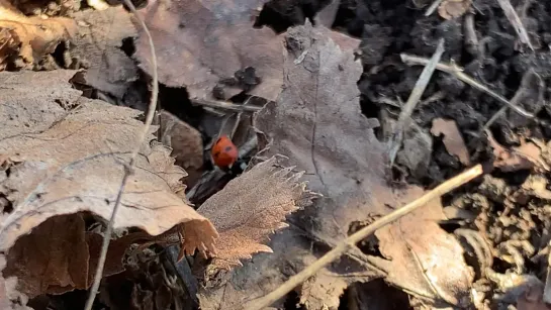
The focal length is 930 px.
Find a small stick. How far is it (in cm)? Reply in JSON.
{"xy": [465, 80], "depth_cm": 21.1}
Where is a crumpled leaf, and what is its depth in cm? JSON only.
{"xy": [253, 210], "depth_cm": 18.3}
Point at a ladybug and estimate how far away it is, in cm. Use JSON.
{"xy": [224, 152], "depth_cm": 20.0}
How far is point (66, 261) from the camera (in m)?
0.175
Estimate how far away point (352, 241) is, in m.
0.191
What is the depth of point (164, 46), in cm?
20.4
